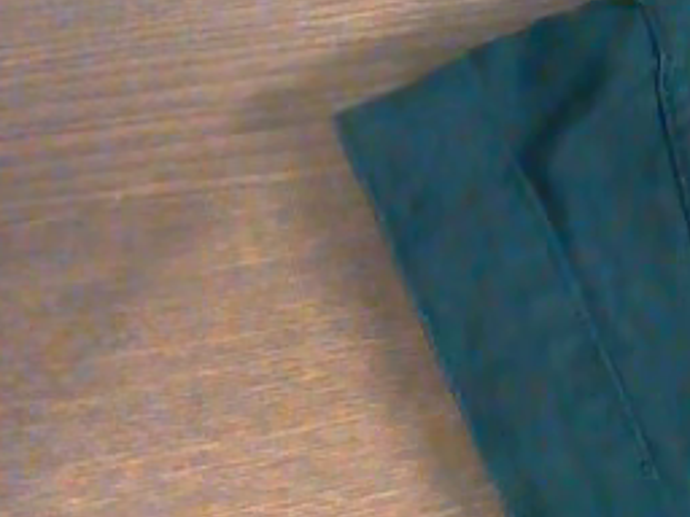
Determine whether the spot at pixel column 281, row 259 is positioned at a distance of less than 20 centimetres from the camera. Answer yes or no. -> No.
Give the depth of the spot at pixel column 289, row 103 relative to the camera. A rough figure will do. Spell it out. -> Twenty-eight centimetres.
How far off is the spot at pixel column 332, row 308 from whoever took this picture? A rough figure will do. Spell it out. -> Twenty-six centimetres.
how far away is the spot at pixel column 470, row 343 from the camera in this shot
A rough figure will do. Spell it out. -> Twenty-four centimetres.
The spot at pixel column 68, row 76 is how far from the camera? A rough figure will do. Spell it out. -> Thirty centimetres.
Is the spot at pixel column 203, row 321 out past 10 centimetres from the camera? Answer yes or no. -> Yes.
